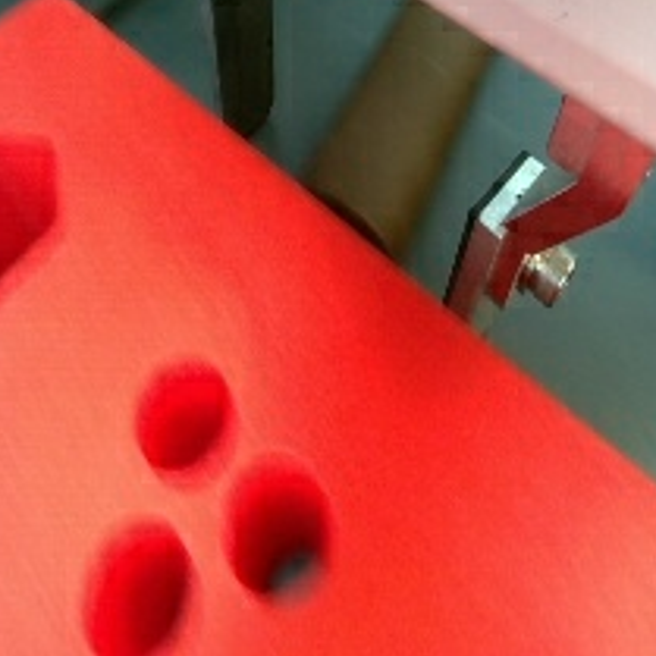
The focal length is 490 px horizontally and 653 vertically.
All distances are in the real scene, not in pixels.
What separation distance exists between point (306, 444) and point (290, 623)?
0.019m

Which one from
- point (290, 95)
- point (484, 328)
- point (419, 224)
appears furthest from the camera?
point (290, 95)

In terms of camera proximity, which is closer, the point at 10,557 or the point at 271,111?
the point at 10,557

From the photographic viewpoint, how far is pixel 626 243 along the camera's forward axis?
0.150 metres

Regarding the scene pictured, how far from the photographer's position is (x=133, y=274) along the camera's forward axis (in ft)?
0.286

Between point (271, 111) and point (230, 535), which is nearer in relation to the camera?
point (230, 535)

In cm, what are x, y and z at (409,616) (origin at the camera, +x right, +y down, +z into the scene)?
(1.1, 2.8, 6.5)

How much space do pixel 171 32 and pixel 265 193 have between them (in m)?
0.133

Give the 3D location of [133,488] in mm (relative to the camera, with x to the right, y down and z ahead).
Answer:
(-29, 18, 72)

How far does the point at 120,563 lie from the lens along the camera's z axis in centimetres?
7.2

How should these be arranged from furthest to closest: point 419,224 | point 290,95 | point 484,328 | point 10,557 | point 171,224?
1. point 290,95
2. point 419,224
3. point 484,328
4. point 171,224
5. point 10,557

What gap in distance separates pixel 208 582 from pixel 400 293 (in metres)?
0.045

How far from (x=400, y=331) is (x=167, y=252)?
0.043 m

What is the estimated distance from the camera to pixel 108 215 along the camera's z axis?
0.093m

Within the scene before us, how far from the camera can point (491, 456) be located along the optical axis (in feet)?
0.240

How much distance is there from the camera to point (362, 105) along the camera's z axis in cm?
14.3

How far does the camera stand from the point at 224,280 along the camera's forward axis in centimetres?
8.6

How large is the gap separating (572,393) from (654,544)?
0.219 feet

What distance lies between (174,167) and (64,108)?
31 millimetres

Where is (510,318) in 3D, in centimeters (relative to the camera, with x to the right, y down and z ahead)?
(5.1, -0.2, 14.1)

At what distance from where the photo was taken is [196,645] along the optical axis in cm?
6.4

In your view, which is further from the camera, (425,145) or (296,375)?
(425,145)

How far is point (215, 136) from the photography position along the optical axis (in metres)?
0.100
